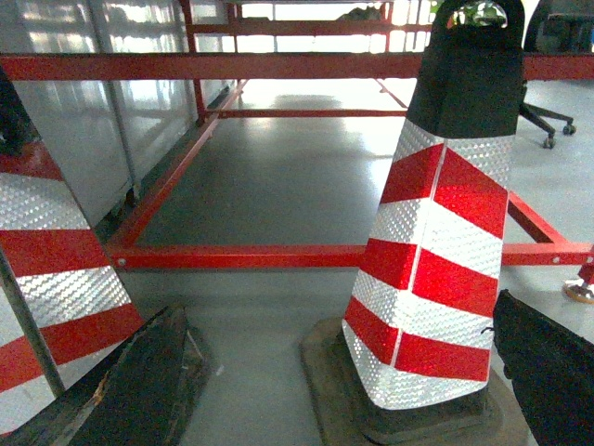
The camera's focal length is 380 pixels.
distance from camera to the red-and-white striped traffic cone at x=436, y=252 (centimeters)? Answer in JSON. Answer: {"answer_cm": 47.4}
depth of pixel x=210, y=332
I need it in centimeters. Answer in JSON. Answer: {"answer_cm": 83.8}
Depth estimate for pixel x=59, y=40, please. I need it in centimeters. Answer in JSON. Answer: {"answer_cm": 91.4}
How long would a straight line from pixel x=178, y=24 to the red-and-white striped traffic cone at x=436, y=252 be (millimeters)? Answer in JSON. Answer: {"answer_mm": 1765}
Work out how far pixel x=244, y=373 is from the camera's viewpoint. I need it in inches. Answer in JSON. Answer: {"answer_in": 29.3}
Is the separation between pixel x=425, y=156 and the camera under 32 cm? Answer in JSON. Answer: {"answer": false}
